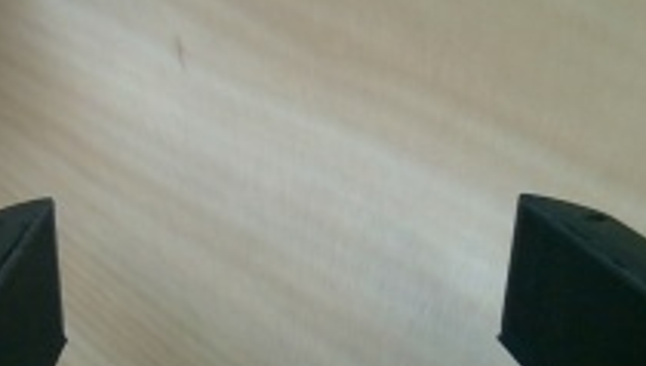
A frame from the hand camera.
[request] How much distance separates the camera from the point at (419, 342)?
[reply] 15.6 cm.
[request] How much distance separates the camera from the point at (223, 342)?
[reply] 15.0 cm.
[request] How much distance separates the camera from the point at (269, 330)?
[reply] 15.3 cm.
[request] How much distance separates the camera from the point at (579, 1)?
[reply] 21.1 cm.
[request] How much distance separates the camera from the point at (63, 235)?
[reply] 15.6 cm.
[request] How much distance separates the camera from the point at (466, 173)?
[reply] 17.8 cm.
